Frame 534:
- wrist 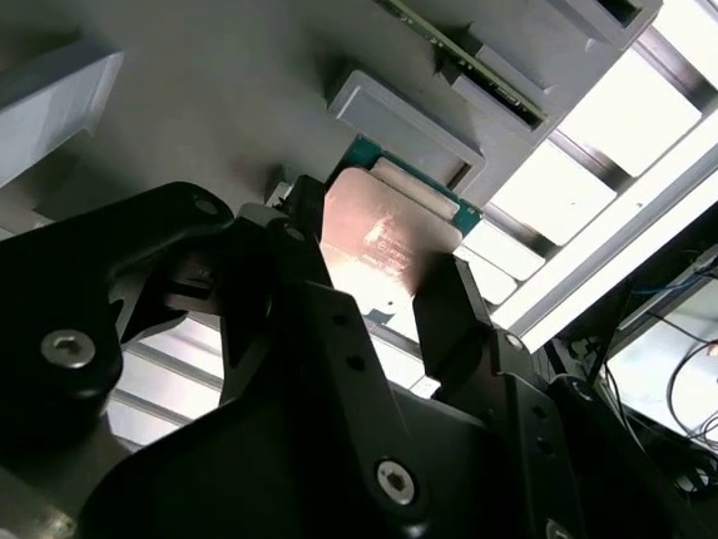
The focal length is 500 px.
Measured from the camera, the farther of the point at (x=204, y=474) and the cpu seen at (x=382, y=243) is the cpu seen at (x=382, y=243).
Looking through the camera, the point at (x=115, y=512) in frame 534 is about 5 centimeters away.
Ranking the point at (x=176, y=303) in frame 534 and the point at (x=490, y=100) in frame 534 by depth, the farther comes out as the point at (x=490, y=100) in frame 534.
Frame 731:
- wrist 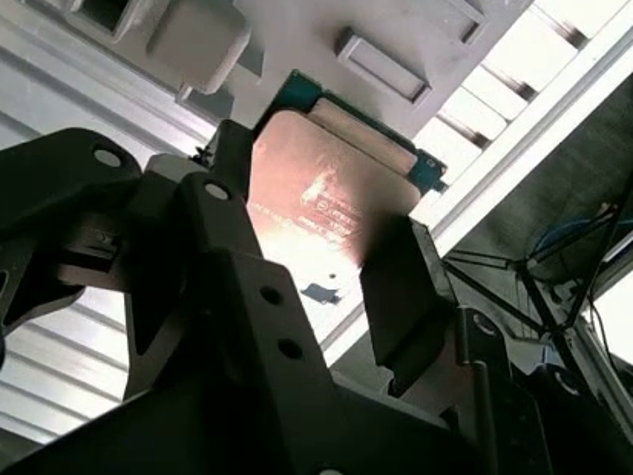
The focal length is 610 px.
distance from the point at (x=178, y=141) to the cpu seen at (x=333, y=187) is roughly 27 centimeters
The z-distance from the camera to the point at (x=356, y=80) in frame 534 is 16 centimeters.
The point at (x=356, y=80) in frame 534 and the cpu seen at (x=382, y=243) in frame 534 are 6 centimeters apart.
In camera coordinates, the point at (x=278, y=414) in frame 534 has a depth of 7 centimeters.
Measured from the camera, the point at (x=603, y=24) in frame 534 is 14 centimeters away.
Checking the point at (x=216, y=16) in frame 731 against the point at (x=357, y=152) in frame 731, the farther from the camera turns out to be the point at (x=216, y=16) in frame 731.
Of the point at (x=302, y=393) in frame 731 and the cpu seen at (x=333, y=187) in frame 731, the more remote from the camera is the cpu seen at (x=333, y=187) in frame 731.
